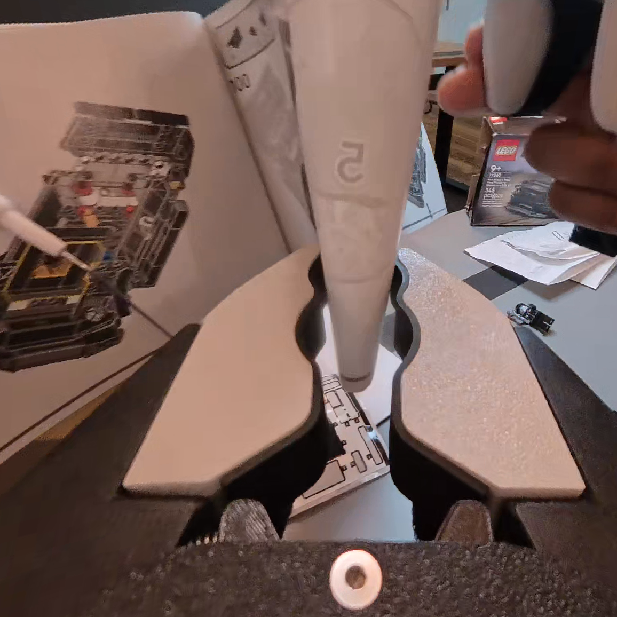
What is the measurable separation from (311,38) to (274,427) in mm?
67

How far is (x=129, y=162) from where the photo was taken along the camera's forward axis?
0.17m

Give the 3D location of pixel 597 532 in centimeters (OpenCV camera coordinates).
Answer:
(3.9, 3.0, 5.5)

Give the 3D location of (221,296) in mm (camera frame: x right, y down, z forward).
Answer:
(-39, -7, 210)

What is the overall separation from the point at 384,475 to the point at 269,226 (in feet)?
0.67

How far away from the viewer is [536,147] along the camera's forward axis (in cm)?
16.1

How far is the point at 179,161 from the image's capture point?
18.3 cm

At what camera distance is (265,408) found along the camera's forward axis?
0.08 m

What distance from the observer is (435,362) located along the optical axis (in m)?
0.08

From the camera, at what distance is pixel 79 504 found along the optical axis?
0.217 ft

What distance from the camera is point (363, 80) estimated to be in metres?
0.07

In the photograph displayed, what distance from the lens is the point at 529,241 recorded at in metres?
0.53

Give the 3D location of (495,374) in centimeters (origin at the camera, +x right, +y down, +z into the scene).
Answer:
(3.6, 1.2, 7.9)

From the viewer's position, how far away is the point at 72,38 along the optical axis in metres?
0.15
